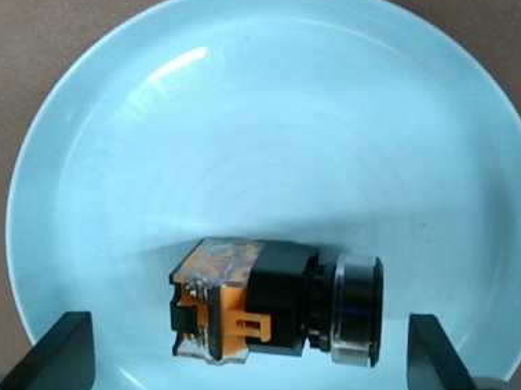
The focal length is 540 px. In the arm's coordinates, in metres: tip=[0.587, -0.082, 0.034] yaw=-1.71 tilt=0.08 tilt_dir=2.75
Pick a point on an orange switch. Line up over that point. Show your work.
Orange switch: pixel (277, 302)
Spot straight below the gripper: (251, 336)
Gap right in the image ≈ 0.008 m
Gap up in the image ≈ 0.012 m
Image right, in the arm's axes = (cos(yaw), sin(yaw)) = (cos(-1.71), sin(-1.71)) = (-0.139, -0.990)
Image up, in the arm's axes = (-sin(yaw), cos(yaw)) = (0.990, -0.139)
Move = gap right × image right + gap up × image up = 0.008 × (-0.139, -0.990) + 0.012 × (0.990, -0.139) = (0.011, -0.010) m
Target = tip + move = (0.587, -0.082) + (0.011, -0.010) = (0.598, -0.092) m
Length of the move = √(0.011² + (-0.010)²) = 0.015 m
Lined up to begin with (within 0.02 m)? 0.015 < 0.02, so yes
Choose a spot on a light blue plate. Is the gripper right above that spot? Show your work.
Light blue plate: pixel (280, 94)
Spot straight below the gripper: (251, 336)
Gap right in the image ≈ 0.009 m
Gap up in the image ≈ 0.074 m
Image right, in the arm's axes = (cos(yaw), sin(yaw)) = (cos(-1.71), sin(-1.71)) = (-0.139, -0.990)
Image up, in the arm's axes = (-sin(yaw), cos(yaw)) = (0.990, -0.139)
Move = gap right × image right + gap up × image up = 0.009 × (-0.139, -0.990) + 0.074 × (0.990, -0.139) = (0.072, -0.019) m
Target = tip + move = (0.587, -0.082) + (0.072, -0.019) = (0.659, -0.101) m
Length of the move = √(0.072² + (-0.019)²) = 0.074 m
Lined up (within 0.02 m)? 0.074 ≥ 0.02, so no
